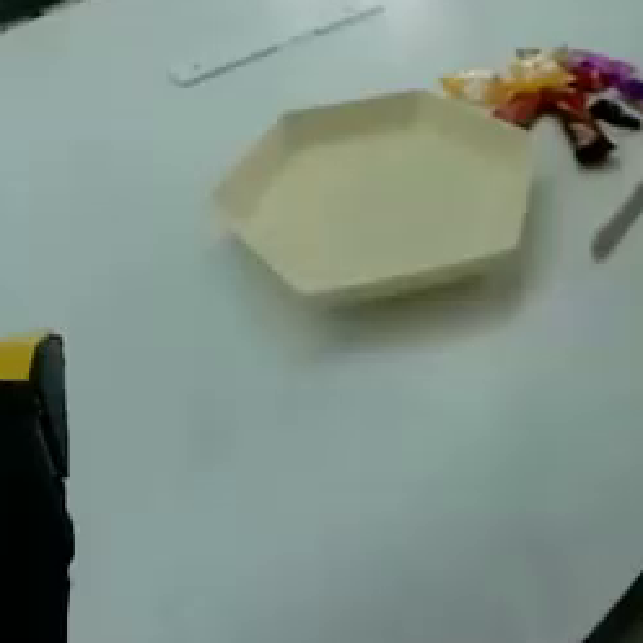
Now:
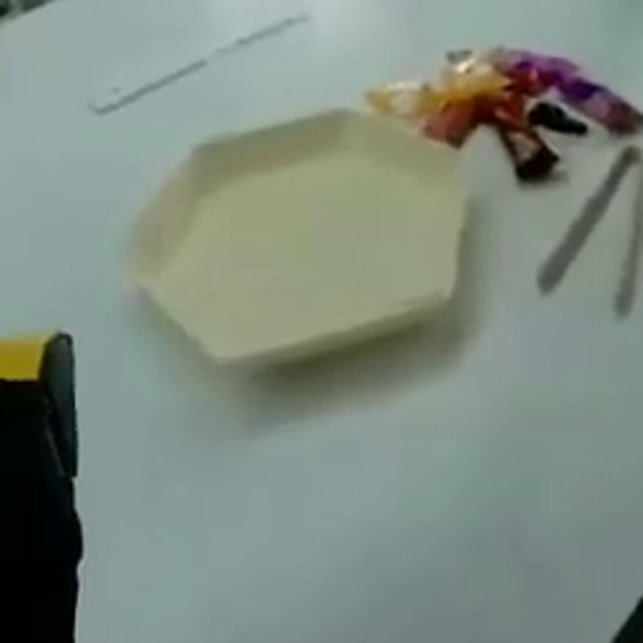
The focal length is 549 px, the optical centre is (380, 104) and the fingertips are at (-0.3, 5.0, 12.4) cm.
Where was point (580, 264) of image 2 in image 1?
[630, 239]
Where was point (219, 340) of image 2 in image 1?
[302, 277]
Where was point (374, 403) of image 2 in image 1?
[440, 340]
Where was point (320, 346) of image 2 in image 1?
[394, 286]
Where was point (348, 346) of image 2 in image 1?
[419, 288]
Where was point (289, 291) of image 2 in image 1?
[367, 241]
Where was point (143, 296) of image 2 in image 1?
[234, 239]
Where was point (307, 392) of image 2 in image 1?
[379, 328]
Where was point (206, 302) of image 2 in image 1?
[290, 246]
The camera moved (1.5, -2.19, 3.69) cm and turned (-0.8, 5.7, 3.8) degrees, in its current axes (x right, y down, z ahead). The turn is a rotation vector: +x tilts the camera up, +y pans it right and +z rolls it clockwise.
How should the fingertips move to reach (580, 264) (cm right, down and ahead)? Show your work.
Same point in image 1: (630, 239)
Lens distortion: noticeable, but triangulation still works here
Corrected for the turn = (630, 239) rotated by (0.8, -5.7, -3.8) degrees = (574, 211)
Parallax in y = 211 - 264 = -53 px
Pixels from centre = 211 - 104 = 107 px
Depth = (focal length · move down - pixels from centre · move ahead) / parallax = (549 · (-2.19) - 107 · 3.69) / (-53) = (-1202.31 - 394.83) / (-53) = -1597.14 / (-53) = 30.1 cm
Right of the camera ≈ 11.9 cm
Down from the camera ≈ 9.5 cm
Offset = (right, down, depth) - fingertips = (11.9, 9.5, 30.1) - (-0.3, 5.0, 12.4) = (12.2, 4.5, 17.7) cm
Between the fingers? no
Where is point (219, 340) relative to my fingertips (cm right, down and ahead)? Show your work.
Same point in image 1: (302, 277)
Lens distortion: too large to triangulate
Estimated depth ≈ 26.1 cm
Right of the camera ≈ -8.5 cm
Down from the camera ≈ 12.4 cm
Offset = (right, down, depth) - fingertips = (-8.5, 12.4, 26.1) - (-0.3, 5.0, 12.4) = (-8.2, 7.4, 13.7) cm
Between the fingers? no
